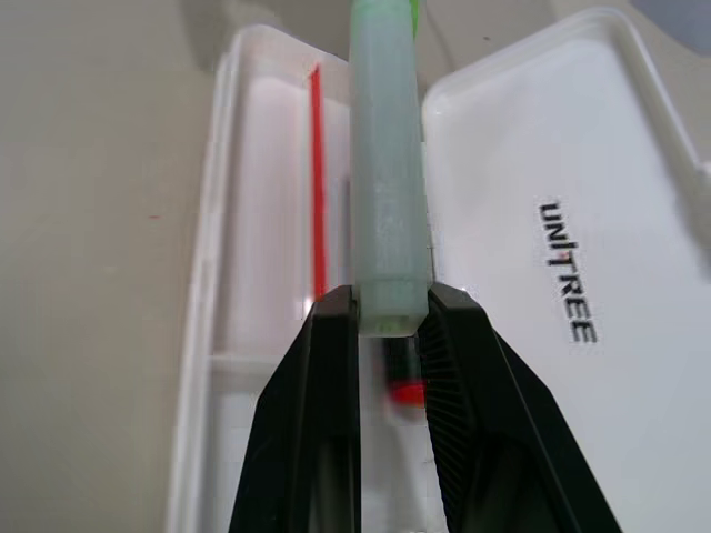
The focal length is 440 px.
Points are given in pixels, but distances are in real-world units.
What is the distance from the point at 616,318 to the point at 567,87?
0.09m

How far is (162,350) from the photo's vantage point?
12.7cm

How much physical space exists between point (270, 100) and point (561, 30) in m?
0.12

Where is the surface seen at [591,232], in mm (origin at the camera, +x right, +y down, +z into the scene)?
(83, -12, 149)

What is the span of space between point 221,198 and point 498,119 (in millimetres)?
118

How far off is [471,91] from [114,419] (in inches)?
7.33

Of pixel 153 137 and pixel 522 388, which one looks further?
pixel 153 137

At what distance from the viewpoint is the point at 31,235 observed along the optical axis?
0.12m

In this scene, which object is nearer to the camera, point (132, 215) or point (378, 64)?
point (378, 64)

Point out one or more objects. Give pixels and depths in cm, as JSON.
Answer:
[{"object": "chunky pale green highlighter", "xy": [388, 189], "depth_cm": 9.0}]

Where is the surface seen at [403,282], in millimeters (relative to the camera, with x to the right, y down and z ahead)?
(10, 3, 85)

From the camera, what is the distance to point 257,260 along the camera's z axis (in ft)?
0.51

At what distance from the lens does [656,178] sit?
0.469 ft

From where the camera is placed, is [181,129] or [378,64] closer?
[378,64]

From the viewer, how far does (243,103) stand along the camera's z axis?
0.18 metres

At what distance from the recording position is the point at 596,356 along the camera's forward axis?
0.14 m

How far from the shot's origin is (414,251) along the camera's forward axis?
87 mm

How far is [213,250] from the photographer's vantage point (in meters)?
0.15
